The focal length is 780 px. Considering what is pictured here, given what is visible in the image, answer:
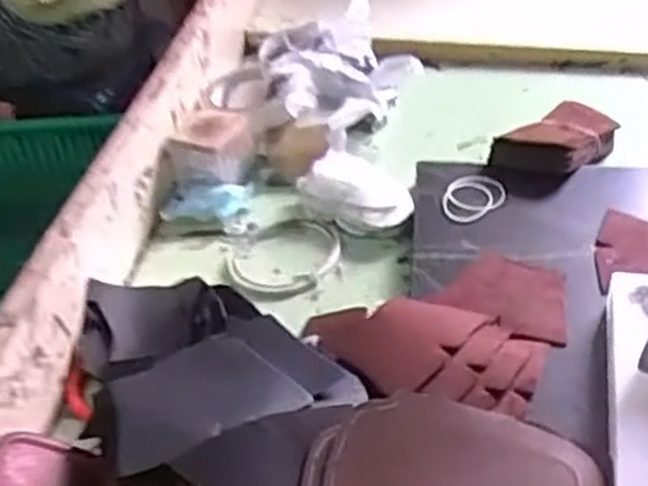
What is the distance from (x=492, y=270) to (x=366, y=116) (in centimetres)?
25.2

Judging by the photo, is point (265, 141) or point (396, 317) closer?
point (396, 317)

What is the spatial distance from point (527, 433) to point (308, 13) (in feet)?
2.205

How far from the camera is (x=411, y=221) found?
65.7 centimetres

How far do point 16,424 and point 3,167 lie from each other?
856 millimetres

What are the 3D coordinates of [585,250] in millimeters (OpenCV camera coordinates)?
(210, 5, 597)

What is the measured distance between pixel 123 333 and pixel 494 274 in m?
0.265

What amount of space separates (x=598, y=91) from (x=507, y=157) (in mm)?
263

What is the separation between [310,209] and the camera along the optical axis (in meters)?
0.683

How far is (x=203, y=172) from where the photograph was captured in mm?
713

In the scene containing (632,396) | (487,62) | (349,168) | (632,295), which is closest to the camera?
(632,396)

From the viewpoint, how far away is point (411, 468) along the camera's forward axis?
44.4cm

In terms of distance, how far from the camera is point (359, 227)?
66.1 centimetres

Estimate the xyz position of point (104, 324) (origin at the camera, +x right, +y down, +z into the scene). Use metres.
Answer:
(-0.147, 0.058, 0.592)

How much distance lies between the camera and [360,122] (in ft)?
2.531

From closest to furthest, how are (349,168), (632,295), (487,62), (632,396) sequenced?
(632,396)
(632,295)
(349,168)
(487,62)

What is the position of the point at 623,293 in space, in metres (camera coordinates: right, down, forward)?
(0.212, 0.035, 0.521)

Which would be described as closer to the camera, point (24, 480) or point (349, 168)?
point (24, 480)

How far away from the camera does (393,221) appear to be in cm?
65.3

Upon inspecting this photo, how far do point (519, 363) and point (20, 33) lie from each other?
110.6cm

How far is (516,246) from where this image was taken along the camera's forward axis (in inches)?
23.95

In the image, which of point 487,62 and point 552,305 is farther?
point 487,62

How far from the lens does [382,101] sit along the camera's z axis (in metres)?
0.785
